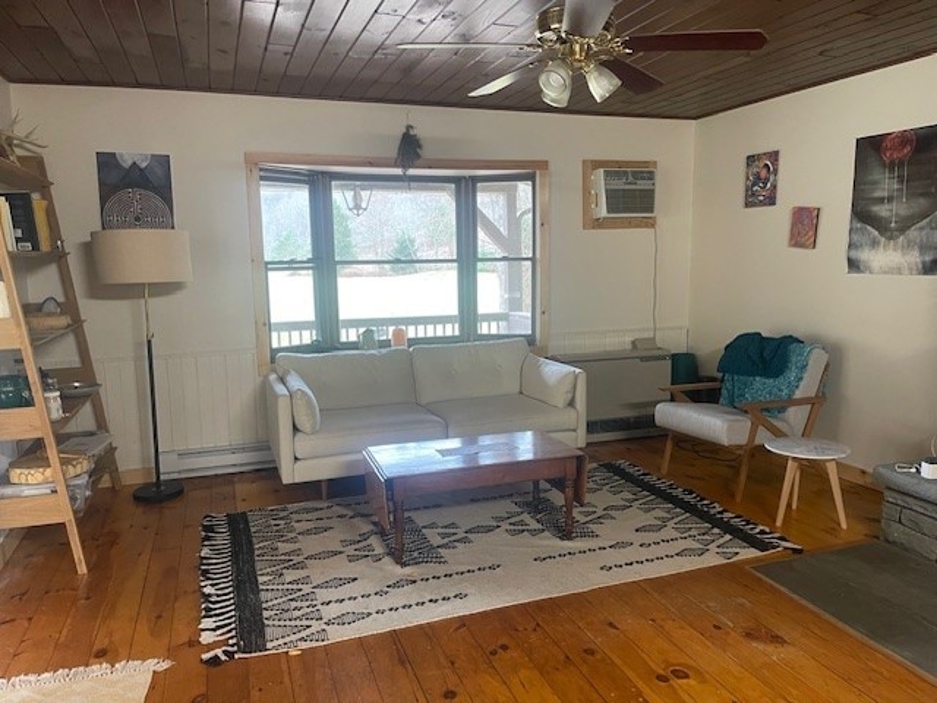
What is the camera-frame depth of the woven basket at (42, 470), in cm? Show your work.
Edge pixels: (7, 473), (91, 461)
True span across the view ~ 37.9 cm
Span in pixels = sqrt((91 - 7)**2 + (473 - 461)**2) = 85 px
Focal length ~ 680 px
Distance = focal length * true span / span in pixels = 680 * 37.9 / 85 = 303.2 cm
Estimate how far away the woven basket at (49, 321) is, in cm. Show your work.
Edge pixels: (26, 321), (72, 321)
True span across the view ~ 23.0 cm
Span in pixels = 72 - 26 = 46 px
Distance = focal length * true span / span in pixels = 680 * 23.0 / 46 = 340.0 cm
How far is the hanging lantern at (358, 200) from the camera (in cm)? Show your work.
Edge pixels: (356, 183), (356, 217)
True span across the view ~ 23.8 cm
Span in pixels = 217 - 183 = 34 px
Distance = focal length * true span / span in pixels = 680 * 23.8 / 34 = 476.0 cm
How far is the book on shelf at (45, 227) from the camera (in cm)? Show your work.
Edge pixels: (39, 196), (48, 251)
True span across the view ~ 29.2 cm
Span in pixels = sqrt((48 - 39)**2 + (251 - 196)**2) = 56 px
Distance = focal length * true span / span in pixels = 680 * 29.2 / 56 = 354.6 cm
